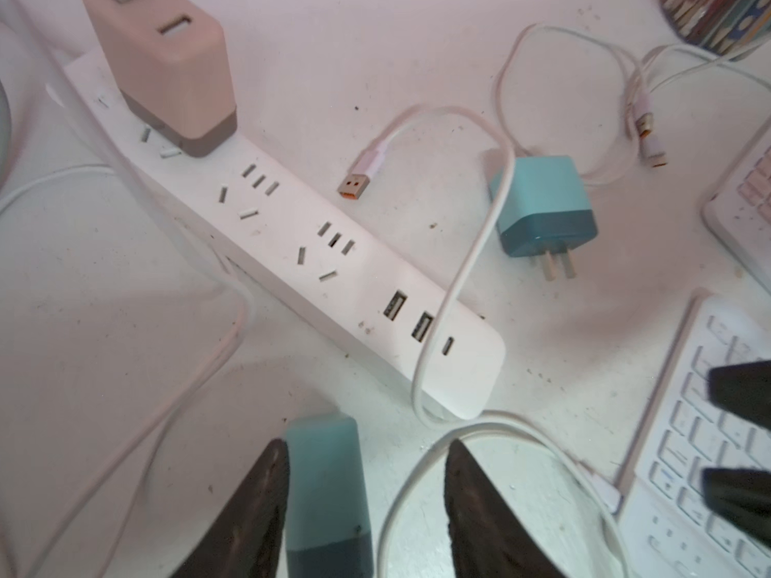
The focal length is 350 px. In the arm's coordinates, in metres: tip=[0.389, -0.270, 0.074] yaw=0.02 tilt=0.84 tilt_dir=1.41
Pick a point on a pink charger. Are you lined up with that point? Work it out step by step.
Pink charger: pixel (161, 62)
Where the gripper would land, going straight down: (351, 448)
Error right in the image ≈ -0.068 m
Error up in the image ≈ 0.109 m
Image right, in the arm's axes = (cos(yaw), sin(yaw)) = (cos(0.02), sin(0.02)) = (1.000, 0.020)
Image up, in the arm's axes = (-sin(yaw), cos(yaw)) = (-0.020, 1.000)
Move = error right · image right + error up · image up = -0.068 · (1.000, 0.020) + 0.109 · (-0.020, 1.000) = (-0.070, 0.108) m
Target = tip + move = (0.389, -0.270) + (-0.070, 0.108) = (0.319, -0.162) m
Length of the move = √((-0.070)² + 0.108²) = 0.129 m
Lined up (within 0.02 m)? 0.129 ≥ 0.02, so no
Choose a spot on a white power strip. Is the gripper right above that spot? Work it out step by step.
White power strip: pixel (294, 237)
Where the gripper would land, going straight down: (351, 448)
Error right in the image ≈ -0.024 m
Error up in the image ≈ 0.074 m
Image right, in the arm's axes = (cos(yaw), sin(yaw)) = (cos(0.02), sin(0.02)) = (1.000, 0.020)
Image up, in the arm's axes = (-sin(yaw), cos(yaw)) = (-0.020, 1.000)
Move = error right · image right + error up · image up = -0.024 · (1.000, 0.020) + 0.074 · (-0.020, 1.000) = (-0.025, 0.074) m
Target = tip + move = (0.389, -0.270) + (-0.025, 0.074) = (0.364, -0.196) m
Length of the move = √((-0.025)² + 0.074²) = 0.078 m
Lined up (within 0.02 m)? 0.078 ≥ 0.02, so no
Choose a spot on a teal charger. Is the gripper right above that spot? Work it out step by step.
Teal charger: pixel (326, 485)
Where the gripper would land, going straight down: (351, 448)
Error right in the image ≈ -0.008 m
Error up in the image ≈ -0.010 m
Image right, in the arm's axes = (cos(yaw), sin(yaw)) = (cos(0.02), sin(0.02)) = (1.000, 0.020)
Image up, in the arm's axes = (-sin(yaw), cos(yaw)) = (-0.020, 1.000)
Move = error right · image right + error up · image up = -0.008 · (1.000, 0.020) + (-0.010) · (-0.020, 1.000) = (-0.008, -0.010) m
Target = tip + move = (0.389, -0.270) + (-0.008, -0.010) = (0.381, -0.280) m
Length of the move = √((-0.008)² + (-0.010)²) = 0.013 m
Lined up (within 0.02 m)? 0.013 < 0.02, so yes
